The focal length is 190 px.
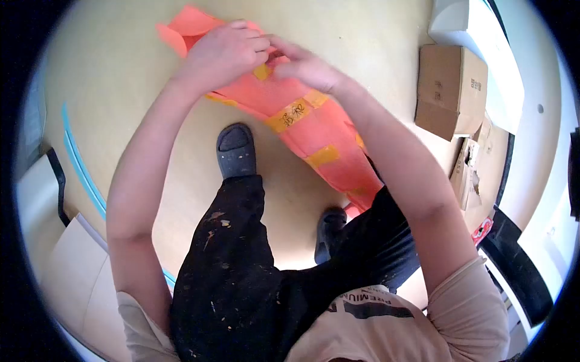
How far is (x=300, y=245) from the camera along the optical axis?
29.30 inches

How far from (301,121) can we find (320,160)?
110 mm

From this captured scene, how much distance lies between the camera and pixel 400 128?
0.235 meters

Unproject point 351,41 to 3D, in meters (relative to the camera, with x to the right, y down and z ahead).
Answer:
(0.145, -0.374, 0.411)

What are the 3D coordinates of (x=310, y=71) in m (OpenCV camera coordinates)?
(0.014, -0.141, 0.227)

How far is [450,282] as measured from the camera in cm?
12.9

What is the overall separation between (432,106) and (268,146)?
53.3 centimetres

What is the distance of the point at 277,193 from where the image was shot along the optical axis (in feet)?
2.057

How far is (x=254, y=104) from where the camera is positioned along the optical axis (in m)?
0.362

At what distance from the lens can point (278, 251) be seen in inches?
28.44

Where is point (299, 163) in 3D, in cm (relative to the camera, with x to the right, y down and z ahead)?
(-0.1, -3.7, 61.4)

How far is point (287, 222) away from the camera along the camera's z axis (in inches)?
26.96

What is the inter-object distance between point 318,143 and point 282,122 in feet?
0.316

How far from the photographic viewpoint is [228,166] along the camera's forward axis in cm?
47.0

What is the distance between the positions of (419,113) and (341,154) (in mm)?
332

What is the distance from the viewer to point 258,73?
31.0cm

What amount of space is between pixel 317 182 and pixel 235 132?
0.333 m
